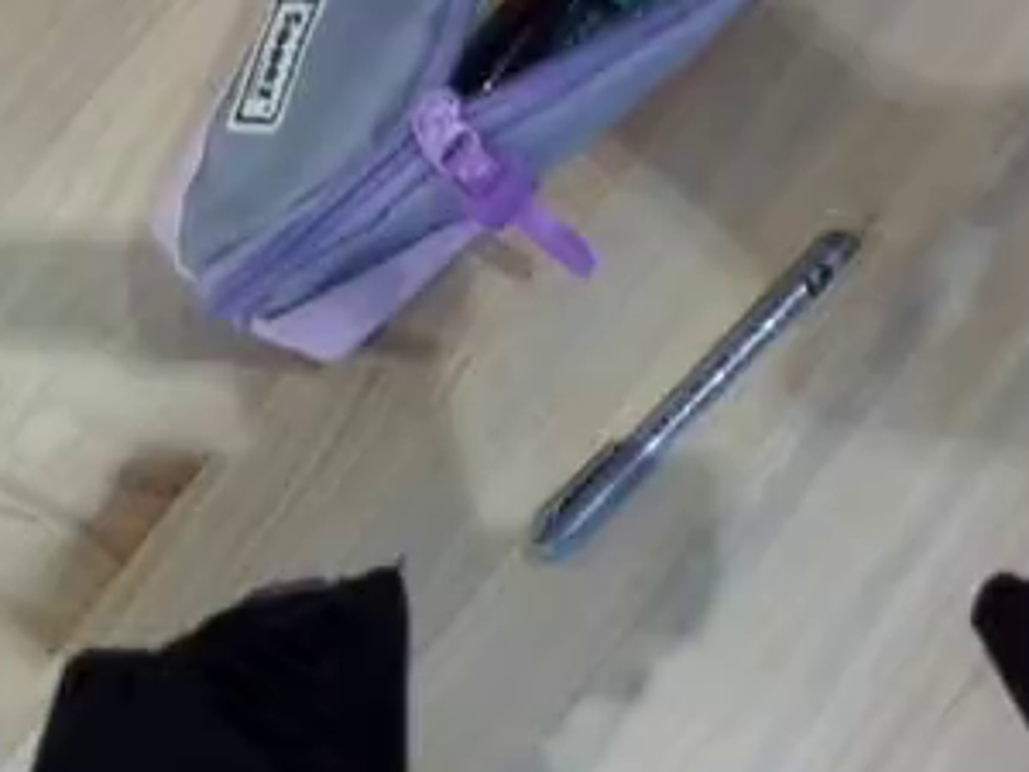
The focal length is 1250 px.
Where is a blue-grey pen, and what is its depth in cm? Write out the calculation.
Pixel: (701, 396)
Opposite edges: (536, 550), (852, 235)
Span in pixels = √((852 − 536)² + (550 − 235)²) = 446 px
Physical span ≈ 14.3 cm
Depth = focal length × physical span ÷ span in pixels = 1250 × 14.3 ÷ 446 = 40.1 cm
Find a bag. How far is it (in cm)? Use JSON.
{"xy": [351, 118], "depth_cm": 29.6}
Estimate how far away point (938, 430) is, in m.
0.42
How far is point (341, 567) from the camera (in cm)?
38.7
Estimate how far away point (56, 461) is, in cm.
37.0
